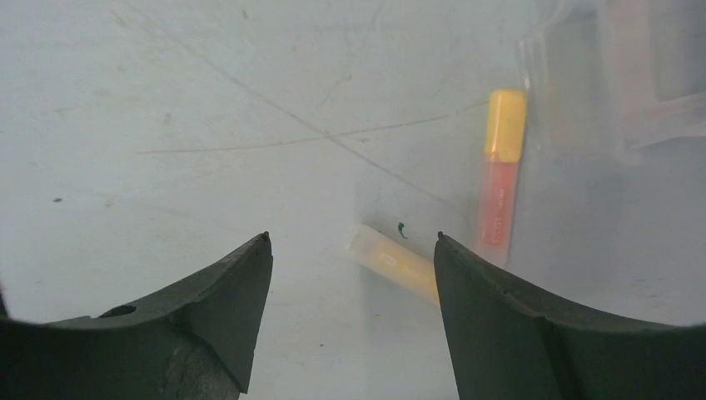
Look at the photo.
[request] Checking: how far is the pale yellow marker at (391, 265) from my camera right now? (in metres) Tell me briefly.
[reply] 0.233 metres, roughly.
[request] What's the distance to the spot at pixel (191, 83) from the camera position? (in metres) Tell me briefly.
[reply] 0.210 metres or so.
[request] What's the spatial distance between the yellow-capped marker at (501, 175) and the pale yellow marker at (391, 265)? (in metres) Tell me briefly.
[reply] My estimate is 0.091 metres.
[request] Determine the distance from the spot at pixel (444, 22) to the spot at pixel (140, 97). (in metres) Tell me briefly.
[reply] It's about 0.188 metres.
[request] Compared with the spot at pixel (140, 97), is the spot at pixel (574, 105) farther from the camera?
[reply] Yep
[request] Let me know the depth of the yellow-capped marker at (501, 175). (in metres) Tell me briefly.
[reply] Maybe 0.228 metres.
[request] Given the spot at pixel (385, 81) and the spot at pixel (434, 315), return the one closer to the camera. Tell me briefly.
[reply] It looks like the spot at pixel (385, 81) is nearer.
